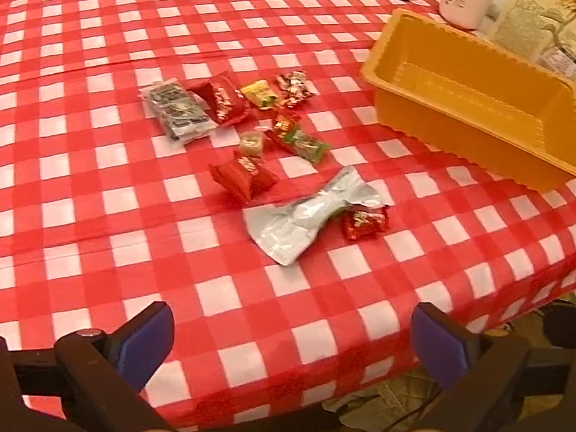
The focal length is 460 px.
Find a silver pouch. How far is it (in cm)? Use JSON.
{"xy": [308, 216], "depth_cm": 38.0}
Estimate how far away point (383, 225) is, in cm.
39.7
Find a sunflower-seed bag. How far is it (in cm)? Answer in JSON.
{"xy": [575, 2], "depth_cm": 57.8}
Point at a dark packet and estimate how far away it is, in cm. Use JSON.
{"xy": [175, 108], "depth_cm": 44.0}
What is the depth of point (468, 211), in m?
0.445
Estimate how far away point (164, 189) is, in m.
0.399
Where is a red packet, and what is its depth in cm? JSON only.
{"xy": [242, 174], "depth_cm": 38.3}
